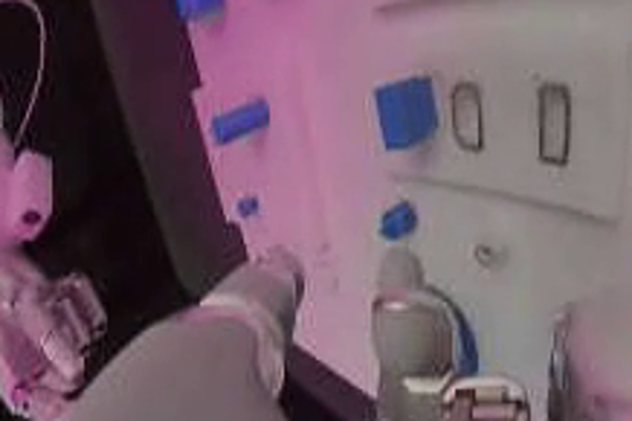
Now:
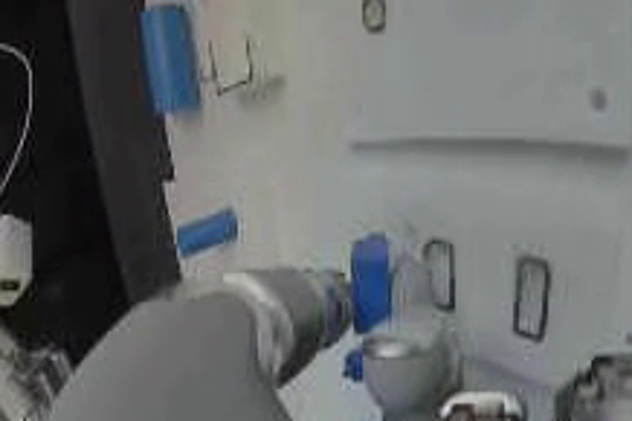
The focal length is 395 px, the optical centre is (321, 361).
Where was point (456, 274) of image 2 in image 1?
[483, 114]
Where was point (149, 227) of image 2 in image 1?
[177, 141]
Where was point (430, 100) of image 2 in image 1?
out of view
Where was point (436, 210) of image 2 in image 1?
[460, 56]
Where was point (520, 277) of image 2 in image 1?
[542, 105]
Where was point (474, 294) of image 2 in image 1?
[500, 129]
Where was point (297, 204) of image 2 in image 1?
[326, 76]
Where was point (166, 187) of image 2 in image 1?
[194, 94]
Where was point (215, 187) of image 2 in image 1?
[246, 75]
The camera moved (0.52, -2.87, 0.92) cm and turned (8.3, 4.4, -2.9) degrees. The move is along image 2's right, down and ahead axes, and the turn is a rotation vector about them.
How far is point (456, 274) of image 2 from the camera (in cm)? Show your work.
Match in image 1: (483, 114)
Lens distortion: too large to triangulate
Depth by eye ≈ 14.1 cm
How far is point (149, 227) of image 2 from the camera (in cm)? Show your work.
Match in image 1: (177, 141)
Lens distortion: too large to triangulate
Depth by eye ≈ 38.1 cm
